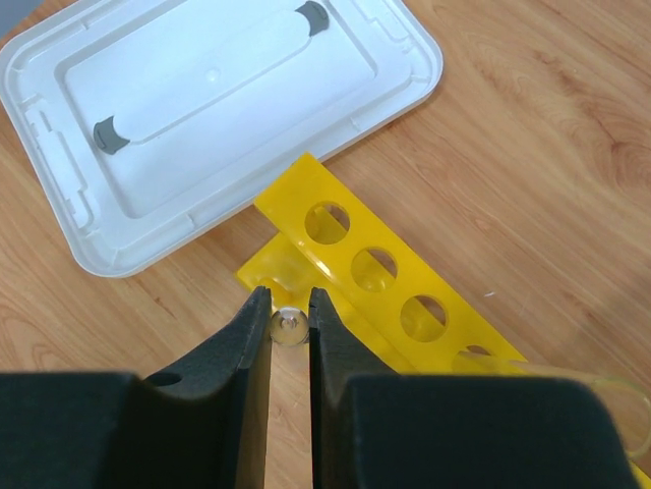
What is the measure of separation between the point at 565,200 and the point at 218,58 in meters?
0.274

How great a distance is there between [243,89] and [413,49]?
129 mm

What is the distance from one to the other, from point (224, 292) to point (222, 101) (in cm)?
14.4

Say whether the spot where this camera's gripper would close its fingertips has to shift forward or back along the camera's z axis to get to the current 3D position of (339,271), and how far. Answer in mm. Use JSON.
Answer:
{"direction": "forward", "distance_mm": 59}

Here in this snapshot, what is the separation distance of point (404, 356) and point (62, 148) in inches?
11.43

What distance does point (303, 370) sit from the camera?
0.287 m

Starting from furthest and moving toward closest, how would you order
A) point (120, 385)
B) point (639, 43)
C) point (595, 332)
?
point (639, 43)
point (595, 332)
point (120, 385)

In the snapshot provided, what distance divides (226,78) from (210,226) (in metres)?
0.119

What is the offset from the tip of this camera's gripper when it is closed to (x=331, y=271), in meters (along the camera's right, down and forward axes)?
(0.014, -0.006, 0.059)

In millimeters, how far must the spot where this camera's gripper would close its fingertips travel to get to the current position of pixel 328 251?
64

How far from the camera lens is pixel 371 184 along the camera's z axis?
0.311 metres

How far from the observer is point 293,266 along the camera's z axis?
0.288 meters

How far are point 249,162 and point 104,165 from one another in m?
0.112

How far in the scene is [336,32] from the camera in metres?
0.335

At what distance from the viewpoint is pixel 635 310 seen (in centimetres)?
28.6

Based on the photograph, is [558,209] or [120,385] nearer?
[120,385]

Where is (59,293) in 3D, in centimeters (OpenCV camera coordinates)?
(-19.0, 3.5, 30.4)

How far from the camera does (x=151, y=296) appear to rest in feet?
0.987

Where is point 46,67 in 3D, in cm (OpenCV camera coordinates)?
(-22.2, -14.0, 33.6)

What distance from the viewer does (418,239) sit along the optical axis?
0.990ft

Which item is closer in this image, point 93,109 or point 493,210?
point 493,210

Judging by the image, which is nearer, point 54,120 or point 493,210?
point 493,210

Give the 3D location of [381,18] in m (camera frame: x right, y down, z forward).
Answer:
(0.043, -0.171, 0.330)

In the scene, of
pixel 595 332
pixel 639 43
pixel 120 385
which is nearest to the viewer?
pixel 120 385

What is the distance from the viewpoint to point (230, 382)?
0.232 feet

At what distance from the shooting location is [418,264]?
0.207m

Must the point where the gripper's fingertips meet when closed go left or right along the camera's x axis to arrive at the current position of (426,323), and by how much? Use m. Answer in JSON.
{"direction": "right", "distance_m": 0.058}
